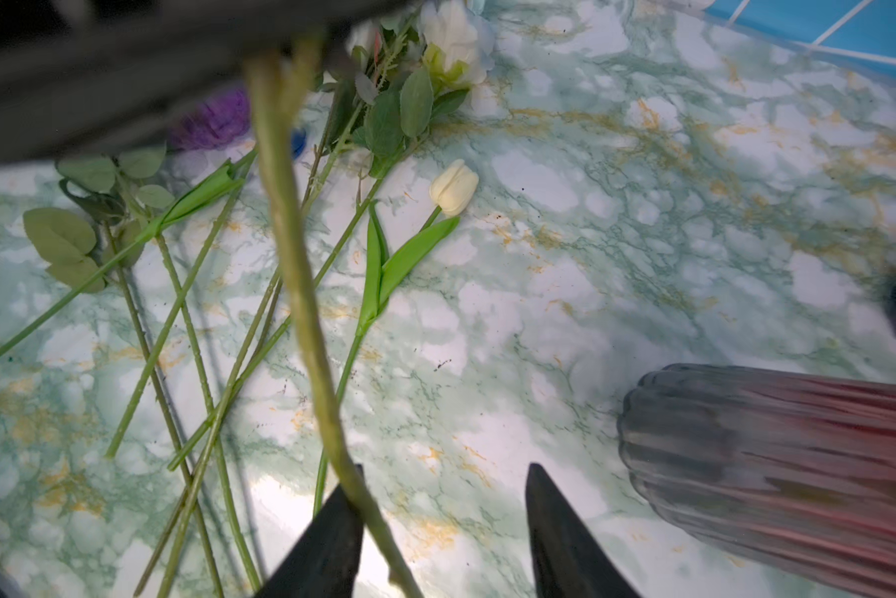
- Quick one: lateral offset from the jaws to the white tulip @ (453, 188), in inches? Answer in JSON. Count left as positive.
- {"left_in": -0.5}
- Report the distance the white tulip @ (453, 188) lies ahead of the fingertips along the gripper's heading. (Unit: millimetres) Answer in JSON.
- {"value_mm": 232}
